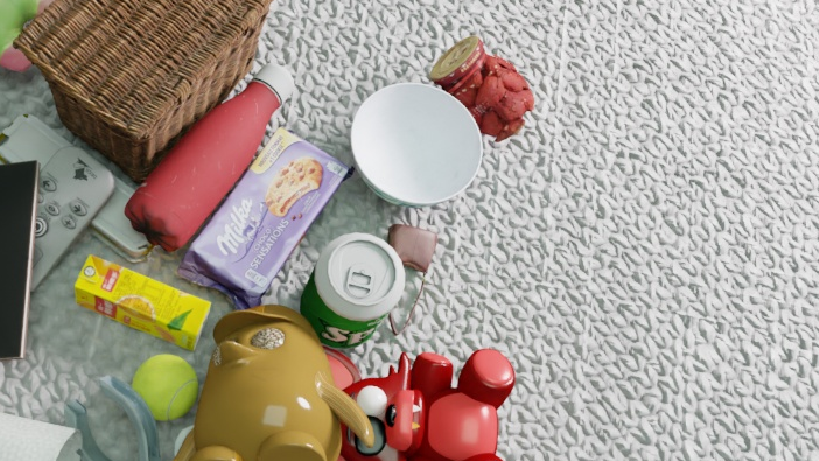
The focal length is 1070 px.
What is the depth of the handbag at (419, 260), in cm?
115.4
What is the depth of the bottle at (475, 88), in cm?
121.0
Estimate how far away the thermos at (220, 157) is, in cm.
112.7
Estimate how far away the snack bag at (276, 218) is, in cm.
114.3
